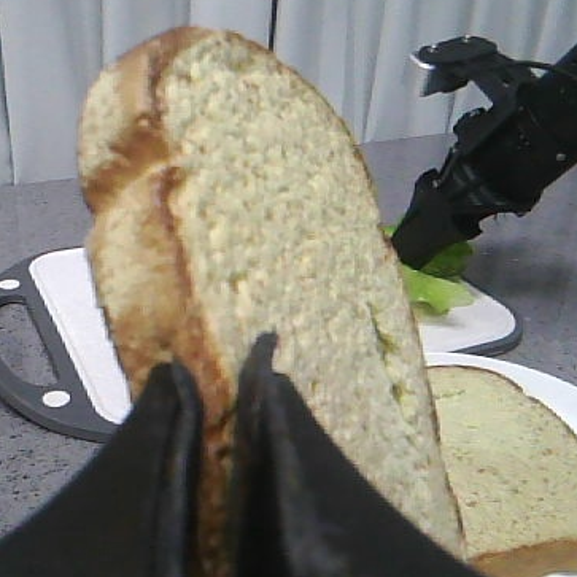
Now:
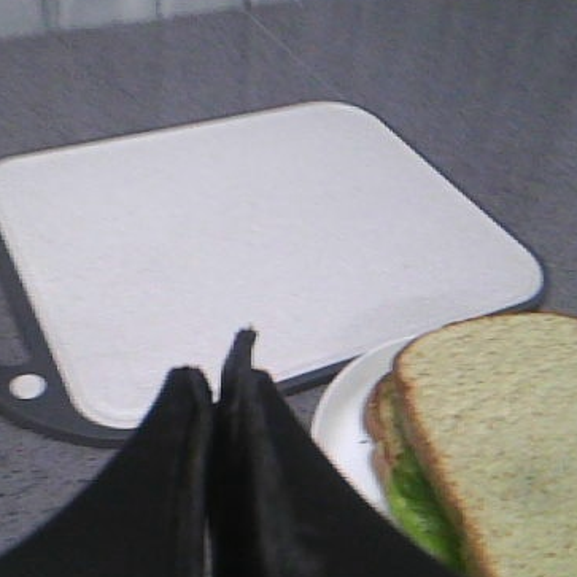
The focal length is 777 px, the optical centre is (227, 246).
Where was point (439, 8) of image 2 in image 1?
[436, 150]
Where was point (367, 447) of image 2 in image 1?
hidden
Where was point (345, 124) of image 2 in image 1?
hidden
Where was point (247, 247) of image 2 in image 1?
hidden
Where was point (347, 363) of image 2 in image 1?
hidden
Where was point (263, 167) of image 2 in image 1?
hidden
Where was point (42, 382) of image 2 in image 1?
[68, 396]
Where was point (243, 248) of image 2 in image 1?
hidden
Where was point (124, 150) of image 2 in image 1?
hidden
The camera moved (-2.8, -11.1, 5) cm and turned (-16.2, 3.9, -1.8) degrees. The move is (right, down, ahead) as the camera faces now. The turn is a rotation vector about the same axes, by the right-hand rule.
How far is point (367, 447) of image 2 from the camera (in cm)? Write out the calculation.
In image 1: hidden, so can't triangulate
Depth ≈ 37.1 cm
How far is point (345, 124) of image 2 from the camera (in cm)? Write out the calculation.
In image 1: hidden, so can't triangulate
Depth ≈ 60.0 cm
